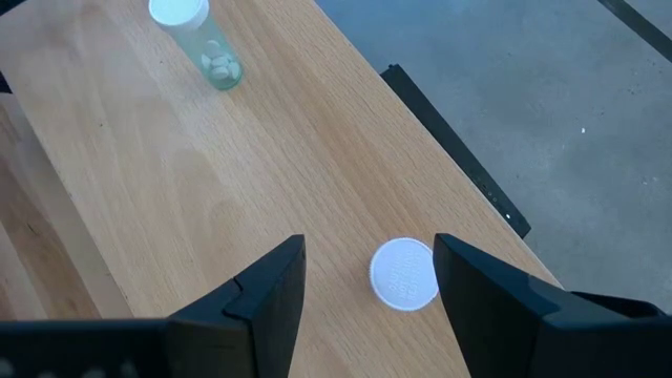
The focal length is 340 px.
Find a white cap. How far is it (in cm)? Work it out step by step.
Pixel: (404, 285)
Endpoints: (395, 238), (409, 310)
Apparent size = sqrt((409 - 395)^2 + (310 - 238)^2) = 73 px
Real size ≈ 2.6 cm
Depth = focal length * real size / apparent size = 340 * 2.6 / 73 = 12.1 cm
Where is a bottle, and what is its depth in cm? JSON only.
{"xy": [183, 17], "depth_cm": 15.6}
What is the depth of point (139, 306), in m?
0.187
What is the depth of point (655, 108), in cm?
119.6
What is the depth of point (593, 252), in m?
1.089
